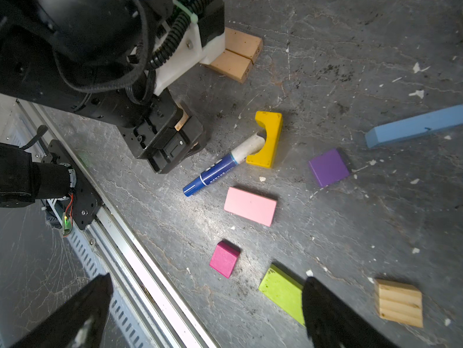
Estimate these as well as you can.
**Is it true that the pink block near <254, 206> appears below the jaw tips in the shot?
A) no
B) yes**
A

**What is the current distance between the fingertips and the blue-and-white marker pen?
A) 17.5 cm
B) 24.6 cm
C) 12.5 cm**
A

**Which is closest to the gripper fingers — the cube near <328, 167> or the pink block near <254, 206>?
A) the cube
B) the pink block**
B

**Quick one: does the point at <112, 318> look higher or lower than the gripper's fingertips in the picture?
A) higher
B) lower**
B

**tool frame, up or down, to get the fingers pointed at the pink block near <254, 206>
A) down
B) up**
A

